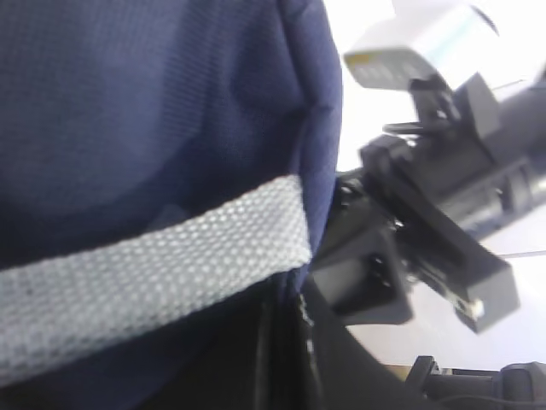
viewer distance to pixel <393, 389> (mm): 66
straight-line distance pixel <313, 335> to pixel <393, 389> (mm): 21
3D distance between pixel <535, 301> and pixel <214, 380> (mm): 1377
